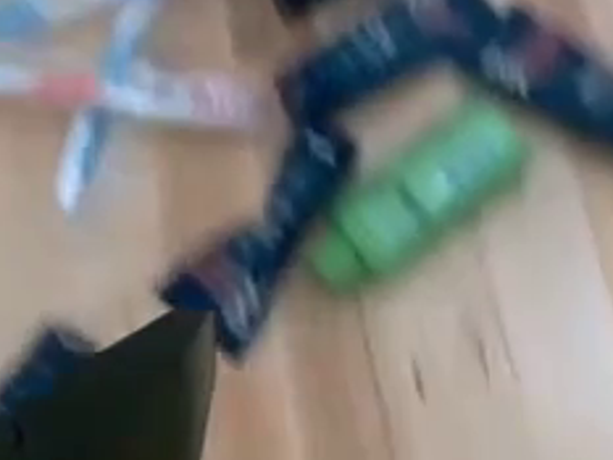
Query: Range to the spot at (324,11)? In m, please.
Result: Around 0.393 m
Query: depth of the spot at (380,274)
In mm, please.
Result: Around 348 mm
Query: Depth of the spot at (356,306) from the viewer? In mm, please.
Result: Around 350 mm
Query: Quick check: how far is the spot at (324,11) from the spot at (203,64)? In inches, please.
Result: Around 2.4 in
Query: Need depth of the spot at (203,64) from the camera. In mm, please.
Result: Around 394 mm
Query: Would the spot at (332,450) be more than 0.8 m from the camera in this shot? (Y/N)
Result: N
